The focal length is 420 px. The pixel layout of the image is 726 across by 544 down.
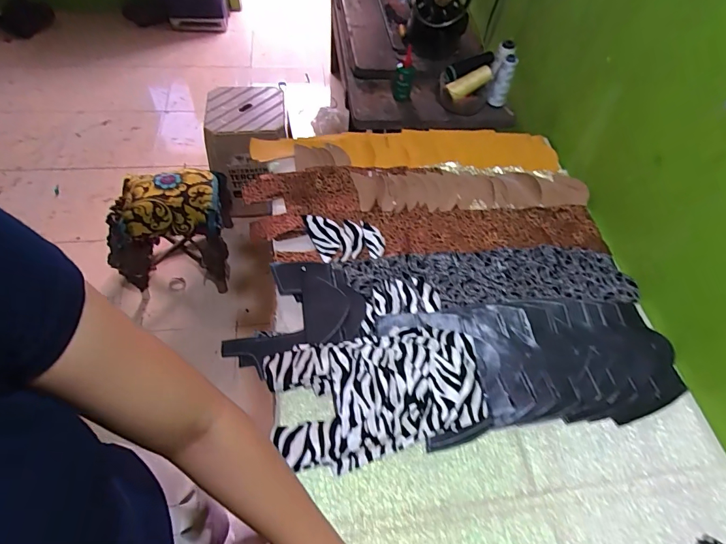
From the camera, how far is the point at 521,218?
0.792m

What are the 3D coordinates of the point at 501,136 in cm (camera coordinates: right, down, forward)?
(30.3, -29.8, 91.5)

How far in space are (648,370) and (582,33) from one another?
0.673 m

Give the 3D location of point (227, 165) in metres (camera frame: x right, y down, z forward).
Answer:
(-0.498, -0.393, 1.539)

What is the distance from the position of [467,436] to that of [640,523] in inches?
8.97

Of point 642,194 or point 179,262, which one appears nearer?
point 642,194

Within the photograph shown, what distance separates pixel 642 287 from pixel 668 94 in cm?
30.6

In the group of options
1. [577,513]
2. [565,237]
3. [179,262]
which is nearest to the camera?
[577,513]

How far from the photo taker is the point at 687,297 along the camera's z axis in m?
0.642

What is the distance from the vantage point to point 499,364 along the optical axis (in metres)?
0.598

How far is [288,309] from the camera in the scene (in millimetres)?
657

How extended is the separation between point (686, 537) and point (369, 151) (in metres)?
0.785

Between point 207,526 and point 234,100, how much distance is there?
1392 mm

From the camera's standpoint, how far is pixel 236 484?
0.341 meters

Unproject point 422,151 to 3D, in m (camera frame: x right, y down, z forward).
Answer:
(0.126, -0.258, 0.892)

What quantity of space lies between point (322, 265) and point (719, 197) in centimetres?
58.9

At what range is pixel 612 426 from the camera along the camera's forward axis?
1.918ft

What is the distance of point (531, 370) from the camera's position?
601 mm

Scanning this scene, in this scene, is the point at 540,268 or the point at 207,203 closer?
the point at 540,268

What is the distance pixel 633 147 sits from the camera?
72.2 centimetres

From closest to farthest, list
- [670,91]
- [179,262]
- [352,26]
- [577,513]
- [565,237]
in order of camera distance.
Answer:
1. [577,513]
2. [670,91]
3. [565,237]
4. [352,26]
5. [179,262]

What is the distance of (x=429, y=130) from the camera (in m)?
0.919

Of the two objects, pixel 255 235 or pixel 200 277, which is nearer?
pixel 255 235
